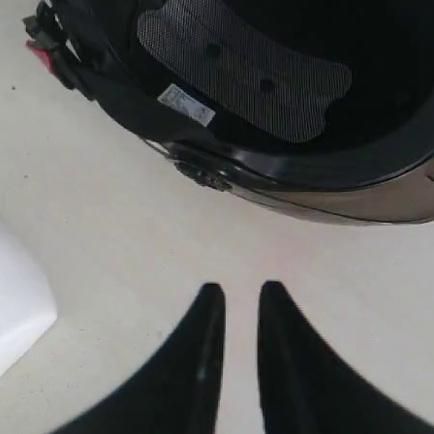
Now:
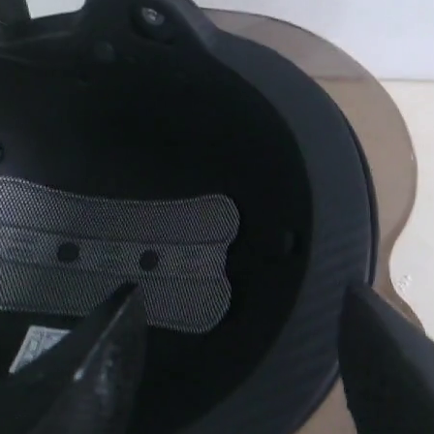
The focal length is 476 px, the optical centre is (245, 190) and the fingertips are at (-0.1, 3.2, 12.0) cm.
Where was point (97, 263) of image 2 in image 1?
[229, 69]
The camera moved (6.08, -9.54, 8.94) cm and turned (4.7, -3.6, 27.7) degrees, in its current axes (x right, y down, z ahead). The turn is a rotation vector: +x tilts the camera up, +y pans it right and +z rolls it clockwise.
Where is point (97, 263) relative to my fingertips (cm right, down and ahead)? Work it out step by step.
Same point in image 1: (229, 69)
Lens distortion: small
Without the rotation = (229, 69) rotated by (-4.7, 3.6, -27.7) degrees = (214, 122)
Parallax in y = 122 - 263 = -141 px
Pixels from centre = 122 - 190 = -68 px
Depth = (focal length * move down - pixels from centre * move ahead) / parallax = (476 * (-9.54) - (-68) * 8.94) / (-141) = (-4541.04 - (-607.92)) / (-141) = -3933.12 / (-141) = 27.9 cm
Right of the camera = (x - centre x) * depth / focal length = (97 - 245) * 27.9 / 476 = -8.7 cm
Down from the camera = (y - centre y) * depth / focal length = (263 - 190) * 27.9 / 476 = 4.3 cm
Offset = (right, down, depth) - fingertips = (-8.7, 4.3, 27.9) - (-0.1, 3.2, 12.0) = (-8.6, 1.1, 15.9) cm
Between the fingers? no
